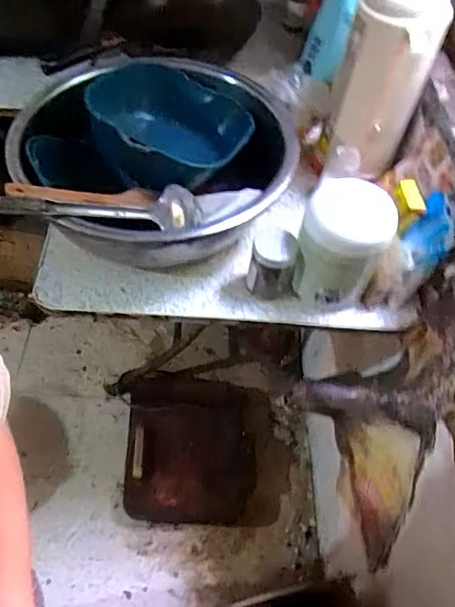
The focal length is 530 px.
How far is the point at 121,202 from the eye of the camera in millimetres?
723

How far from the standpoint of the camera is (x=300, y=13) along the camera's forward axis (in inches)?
51.81

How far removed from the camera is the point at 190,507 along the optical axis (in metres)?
1.247

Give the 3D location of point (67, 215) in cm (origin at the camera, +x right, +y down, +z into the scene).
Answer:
(-20.7, -11.4, 66.4)

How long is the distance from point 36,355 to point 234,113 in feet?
3.401

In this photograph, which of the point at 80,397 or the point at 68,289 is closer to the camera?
the point at 68,289

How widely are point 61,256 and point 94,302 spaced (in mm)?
119

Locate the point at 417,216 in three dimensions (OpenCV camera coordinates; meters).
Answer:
(0.247, -0.116, 0.747)

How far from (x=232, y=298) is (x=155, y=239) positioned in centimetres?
16.7

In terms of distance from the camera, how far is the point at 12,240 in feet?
4.918

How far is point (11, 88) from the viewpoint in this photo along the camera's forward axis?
1086 millimetres

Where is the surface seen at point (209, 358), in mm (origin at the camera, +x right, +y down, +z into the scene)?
(-61, 165, 1635)

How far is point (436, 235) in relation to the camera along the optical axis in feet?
2.388

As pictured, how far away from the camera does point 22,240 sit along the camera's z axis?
59.52 inches

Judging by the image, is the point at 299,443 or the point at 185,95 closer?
the point at 185,95

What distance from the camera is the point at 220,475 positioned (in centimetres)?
126.5

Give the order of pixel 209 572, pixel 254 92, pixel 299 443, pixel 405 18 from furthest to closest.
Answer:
pixel 299 443
pixel 209 572
pixel 254 92
pixel 405 18

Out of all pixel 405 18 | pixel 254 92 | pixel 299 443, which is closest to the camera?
pixel 405 18

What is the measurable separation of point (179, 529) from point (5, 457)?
100.8 centimetres

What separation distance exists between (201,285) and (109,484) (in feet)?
2.567

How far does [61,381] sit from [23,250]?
0.410 meters

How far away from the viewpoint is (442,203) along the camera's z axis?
746 mm

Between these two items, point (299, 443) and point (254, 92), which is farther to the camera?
point (299, 443)
